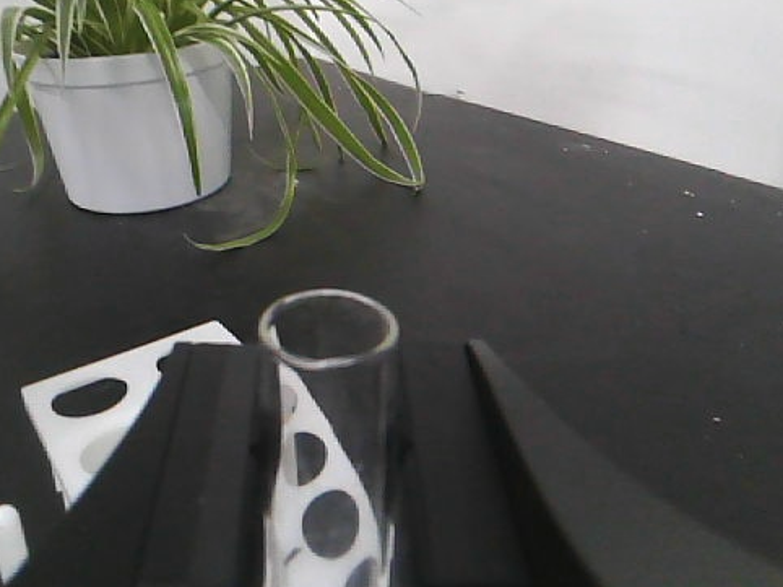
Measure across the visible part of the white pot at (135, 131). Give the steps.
Physical span ≈ 14.7 cm
Edge pixels: (48, 140), (232, 123)
Span in the image = √((232 - 48)² + (140 - 123)²) = 185 px
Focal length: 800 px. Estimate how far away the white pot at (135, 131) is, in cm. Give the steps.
Depth = focal length × physical span / span in the image = 800 × 14.7 / 185 = 63.6 cm
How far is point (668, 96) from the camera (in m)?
0.666
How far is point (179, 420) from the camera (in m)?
0.093
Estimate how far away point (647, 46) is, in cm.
67.1
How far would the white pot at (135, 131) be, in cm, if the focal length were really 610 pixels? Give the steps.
Depth = focal length × physical span / span in the image = 610 × 14.7 / 185 = 48.5 cm
